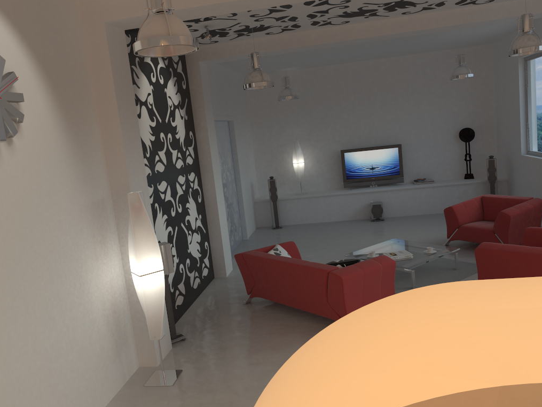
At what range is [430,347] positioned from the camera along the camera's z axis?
944 mm

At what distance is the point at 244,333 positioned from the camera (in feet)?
17.3

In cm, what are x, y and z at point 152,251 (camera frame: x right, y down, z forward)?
(-105, 42, 421)

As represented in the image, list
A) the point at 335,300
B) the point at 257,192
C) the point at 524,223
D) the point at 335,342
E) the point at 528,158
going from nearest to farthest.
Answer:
the point at 335,342 < the point at 335,300 < the point at 524,223 < the point at 528,158 < the point at 257,192

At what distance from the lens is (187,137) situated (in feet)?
22.2

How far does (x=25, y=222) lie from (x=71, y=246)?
566 mm

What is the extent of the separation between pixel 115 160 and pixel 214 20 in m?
2.15

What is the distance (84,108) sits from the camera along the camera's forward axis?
416 centimetres

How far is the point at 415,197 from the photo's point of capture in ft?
34.2

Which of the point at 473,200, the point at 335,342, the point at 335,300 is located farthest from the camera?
the point at 473,200

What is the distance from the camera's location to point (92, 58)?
169 inches

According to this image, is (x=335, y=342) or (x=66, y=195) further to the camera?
(x=66, y=195)

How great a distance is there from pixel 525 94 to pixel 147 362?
8.17m

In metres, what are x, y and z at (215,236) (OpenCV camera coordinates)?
(-0.86, 0.52, 7.37)

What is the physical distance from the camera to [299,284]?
5182 mm

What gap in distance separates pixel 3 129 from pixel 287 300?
3483mm

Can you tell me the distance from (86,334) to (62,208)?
1.06 metres

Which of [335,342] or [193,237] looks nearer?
[335,342]

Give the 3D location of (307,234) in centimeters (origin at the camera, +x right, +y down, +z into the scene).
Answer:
(76, 64, 977)

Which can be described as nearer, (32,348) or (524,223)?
(32,348)

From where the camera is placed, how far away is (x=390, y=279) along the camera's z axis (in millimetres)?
5218

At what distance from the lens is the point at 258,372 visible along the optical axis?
4381 mm

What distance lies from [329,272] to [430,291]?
3603mm
